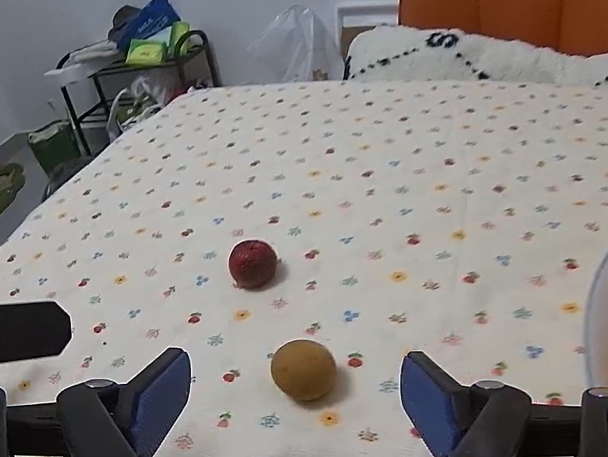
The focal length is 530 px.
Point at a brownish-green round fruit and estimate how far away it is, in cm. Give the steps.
Position in the image: (304, 370)
Edges: (274, 382), (332, 358)
Size in pixels = √((332 - 274)² + (382 - 358)²) = 63 px
Actual size ≈ 2.5 cm
Distance from the camera = focal length · actual size / size in pixels = 530 · 2.5 / 63 = 21.0 cm
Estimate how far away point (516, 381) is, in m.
0.20
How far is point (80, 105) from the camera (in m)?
2.09
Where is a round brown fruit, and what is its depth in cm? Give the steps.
Position in the image: (253, 262)
Edges: (253, 240), (253, 289)
Size in pixels = 289 - 240 = 49 px
Actual size ≈ 2.6 cm
Distance from the camera = focal length · actual size / size in pixels = 530 · 2.6 / 49 = 28.1 cm
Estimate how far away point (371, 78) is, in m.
0.74
